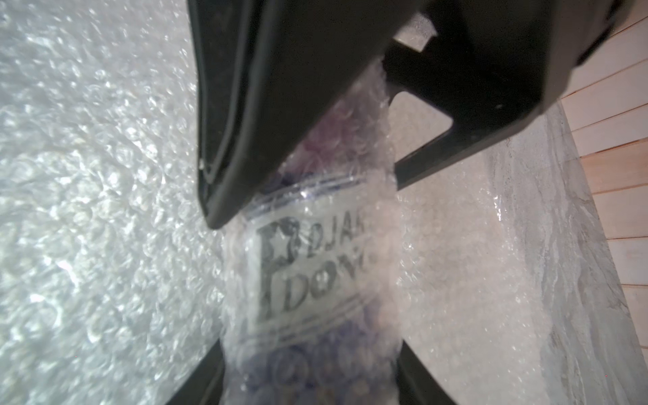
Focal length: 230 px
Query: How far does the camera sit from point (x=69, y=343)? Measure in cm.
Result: around 8.0 cm
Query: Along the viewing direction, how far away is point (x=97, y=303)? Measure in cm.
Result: around 8.6 cm
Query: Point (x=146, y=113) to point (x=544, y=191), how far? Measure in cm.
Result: around 41.2 cm
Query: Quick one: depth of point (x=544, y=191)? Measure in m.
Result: around 0.283 m
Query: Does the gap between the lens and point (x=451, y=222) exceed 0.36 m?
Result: no
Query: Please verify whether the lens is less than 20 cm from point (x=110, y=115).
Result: yes
